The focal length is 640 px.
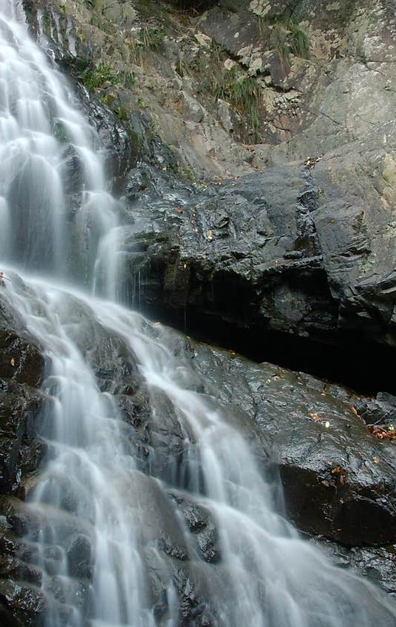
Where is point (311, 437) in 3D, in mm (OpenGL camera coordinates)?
(1208, -1327, -6799)

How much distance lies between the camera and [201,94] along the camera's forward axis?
41.1 ft

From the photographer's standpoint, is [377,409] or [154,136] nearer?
[377,409]

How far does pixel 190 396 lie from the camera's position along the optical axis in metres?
7.01

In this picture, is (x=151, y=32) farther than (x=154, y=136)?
Yes

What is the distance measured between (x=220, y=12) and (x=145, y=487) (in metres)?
11.9

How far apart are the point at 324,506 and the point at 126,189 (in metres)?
5.42

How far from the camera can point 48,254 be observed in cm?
840

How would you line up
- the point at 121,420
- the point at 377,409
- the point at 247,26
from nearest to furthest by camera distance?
the point at 121,420, the point at 377,409, the point at 247,26

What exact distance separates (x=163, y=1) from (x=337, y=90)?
4965mm

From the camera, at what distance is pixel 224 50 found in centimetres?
1353

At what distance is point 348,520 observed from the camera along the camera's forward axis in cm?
621

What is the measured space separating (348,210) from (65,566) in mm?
5347

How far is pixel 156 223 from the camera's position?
8629mm

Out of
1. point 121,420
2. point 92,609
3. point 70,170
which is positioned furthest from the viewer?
point 70,170

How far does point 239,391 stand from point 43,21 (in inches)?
329

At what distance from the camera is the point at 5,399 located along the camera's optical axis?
16.9 feet

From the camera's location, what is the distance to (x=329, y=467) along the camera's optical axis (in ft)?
21.1

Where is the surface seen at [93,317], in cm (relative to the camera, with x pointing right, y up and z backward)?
(-122, -5, -744)

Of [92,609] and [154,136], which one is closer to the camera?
[92,609]

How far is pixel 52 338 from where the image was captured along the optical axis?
655cm

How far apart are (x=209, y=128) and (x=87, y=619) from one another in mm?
9159

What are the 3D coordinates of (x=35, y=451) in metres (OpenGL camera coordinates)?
(-1.34, -1.14, -5.18)
